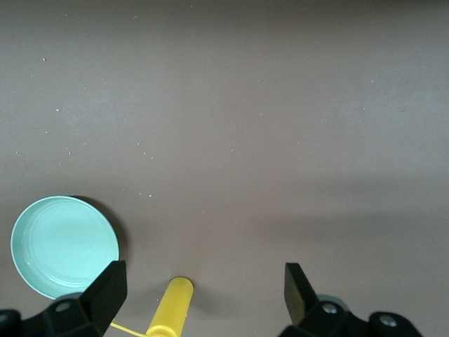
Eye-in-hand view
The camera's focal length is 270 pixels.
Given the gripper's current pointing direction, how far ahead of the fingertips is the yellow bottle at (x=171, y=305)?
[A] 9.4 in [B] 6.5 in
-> A
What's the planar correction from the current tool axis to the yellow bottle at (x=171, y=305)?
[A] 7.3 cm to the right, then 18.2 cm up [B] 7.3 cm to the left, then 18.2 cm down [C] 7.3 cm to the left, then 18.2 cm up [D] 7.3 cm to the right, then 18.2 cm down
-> B
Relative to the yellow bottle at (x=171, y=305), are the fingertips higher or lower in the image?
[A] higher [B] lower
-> A
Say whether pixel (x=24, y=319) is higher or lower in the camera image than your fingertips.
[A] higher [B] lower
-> B
